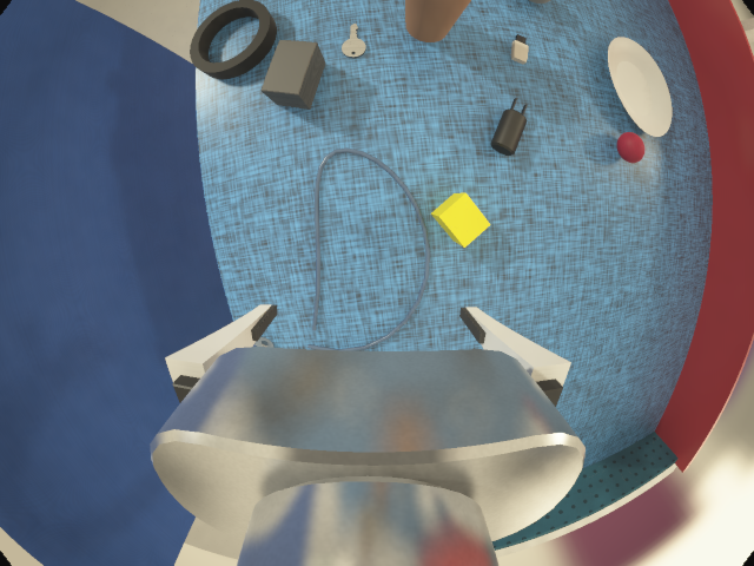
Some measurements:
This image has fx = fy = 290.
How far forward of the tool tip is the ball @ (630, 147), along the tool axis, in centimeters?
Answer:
Estimated 11.8 centimeters.
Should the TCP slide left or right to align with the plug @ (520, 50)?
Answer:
Right!
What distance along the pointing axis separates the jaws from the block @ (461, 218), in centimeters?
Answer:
Roughly 11.5 centimeters ahead of the tips.
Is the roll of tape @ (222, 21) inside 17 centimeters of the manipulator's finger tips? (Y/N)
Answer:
N
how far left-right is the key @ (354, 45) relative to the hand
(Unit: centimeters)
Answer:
About 1.6 centimeters left, I think.
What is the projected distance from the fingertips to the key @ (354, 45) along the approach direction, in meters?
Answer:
Roughly 0.155 meters.
